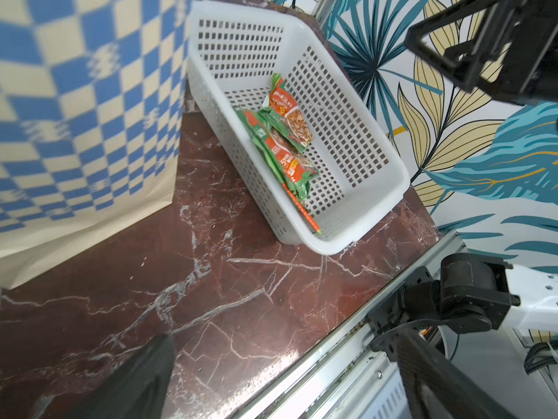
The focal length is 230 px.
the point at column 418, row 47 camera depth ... 20.6 cm
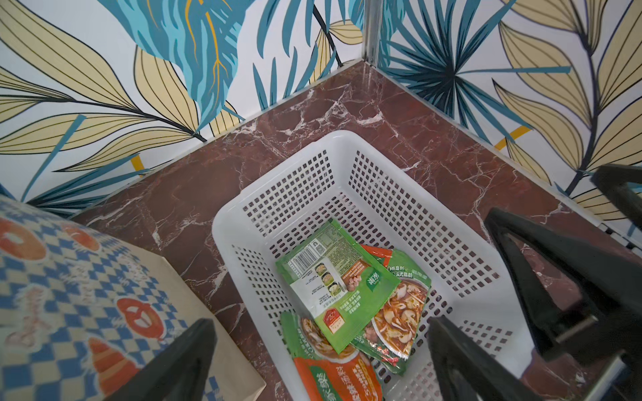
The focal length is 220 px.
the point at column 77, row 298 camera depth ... 17.0 cm
